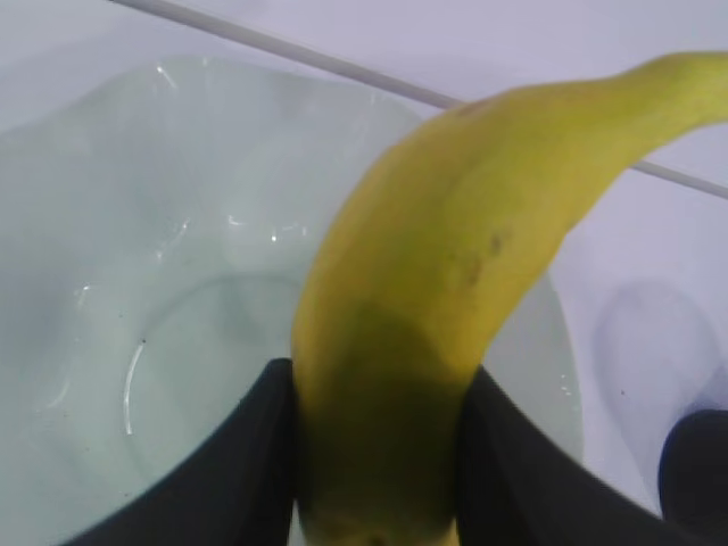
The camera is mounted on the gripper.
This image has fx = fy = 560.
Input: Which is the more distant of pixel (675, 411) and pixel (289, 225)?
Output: pixel (675, 411)
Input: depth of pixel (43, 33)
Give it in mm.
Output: 209
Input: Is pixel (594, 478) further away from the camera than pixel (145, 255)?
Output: no
